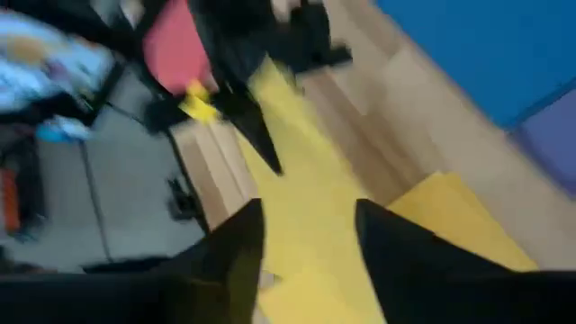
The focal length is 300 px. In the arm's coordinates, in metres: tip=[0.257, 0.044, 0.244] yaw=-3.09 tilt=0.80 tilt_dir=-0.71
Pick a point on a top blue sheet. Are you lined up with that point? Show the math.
Top blue sheet: at (499, 43)
Spot straight below the gripper: (441, 210)
Error right in the image ≈ 0.067 m
Error up in the image ≈ 0.167 m
Image right, in the arm's axes = (cos(yaw), sin(yaw)) = (cos(-3.09), sin(-3.09)) = (-0.999, -0.052)
Image up, in the arm's axes = (-sin(yaw), cos(yaw)) = (0.052, -0.999)
Move = error right * image right + error up * image up = 0.067 * (-0.999, -0.052) + 0.167 * (0.052, -0.999) = (-0.058, -0.170) m
Goal = tip + move = (0.257, 0.044) + (-0.058, -0.170) = (0.199, -0.126) m
Distance to move = sqrt((-0.058)^2 + (-0.170)^2) = 0.180 m
Lined up (within 0.02 m)? 0.180 >= 0.02, so no
